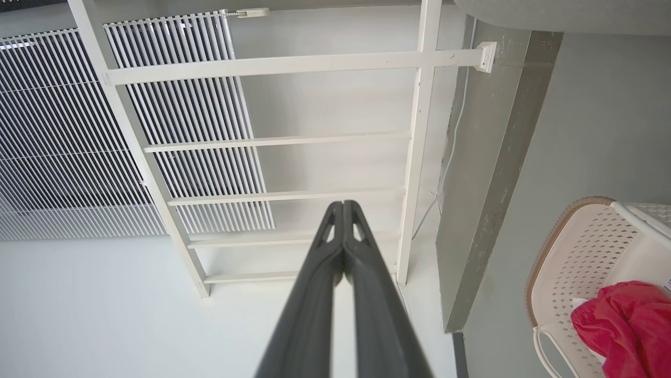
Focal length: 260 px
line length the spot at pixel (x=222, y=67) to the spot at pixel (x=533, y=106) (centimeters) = 73.4
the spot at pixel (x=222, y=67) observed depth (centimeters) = 62.8
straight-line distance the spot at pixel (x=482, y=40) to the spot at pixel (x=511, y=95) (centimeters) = 15.0
